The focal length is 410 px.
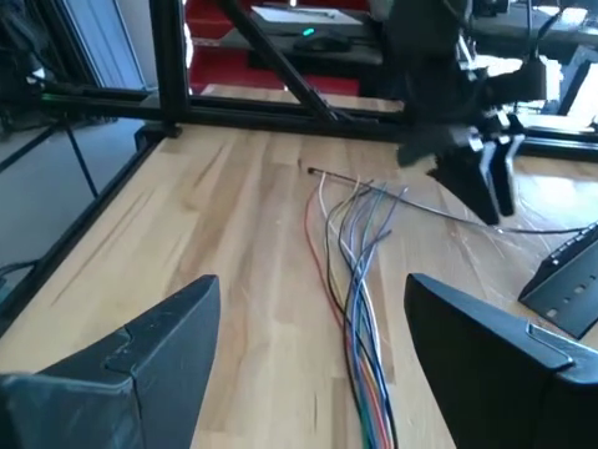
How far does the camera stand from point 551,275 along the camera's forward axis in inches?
14.00

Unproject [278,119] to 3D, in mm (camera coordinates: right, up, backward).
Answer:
(-31, 153, -587)

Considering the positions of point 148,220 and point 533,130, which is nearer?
point 148,220

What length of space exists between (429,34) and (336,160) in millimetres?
224

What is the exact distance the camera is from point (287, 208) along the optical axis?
43.1 cm

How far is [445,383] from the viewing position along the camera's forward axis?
8.7 cm

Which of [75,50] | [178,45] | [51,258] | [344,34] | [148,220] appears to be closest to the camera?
[51,258]

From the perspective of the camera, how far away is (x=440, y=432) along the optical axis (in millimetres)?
247

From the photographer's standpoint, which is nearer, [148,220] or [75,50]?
[148,220]

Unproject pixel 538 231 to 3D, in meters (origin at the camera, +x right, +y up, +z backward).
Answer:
(0.251, -0.007, -0.433)

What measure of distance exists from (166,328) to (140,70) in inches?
114.40

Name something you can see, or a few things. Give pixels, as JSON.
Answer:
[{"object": "cables", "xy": [365, 373]}]

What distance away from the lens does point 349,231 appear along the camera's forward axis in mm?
406

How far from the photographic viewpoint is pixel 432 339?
0.300 feet

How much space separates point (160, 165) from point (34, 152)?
7.017 feet

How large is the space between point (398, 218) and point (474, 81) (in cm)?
14.7

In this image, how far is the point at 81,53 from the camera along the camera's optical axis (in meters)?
1.88

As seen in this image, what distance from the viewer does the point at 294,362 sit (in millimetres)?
277
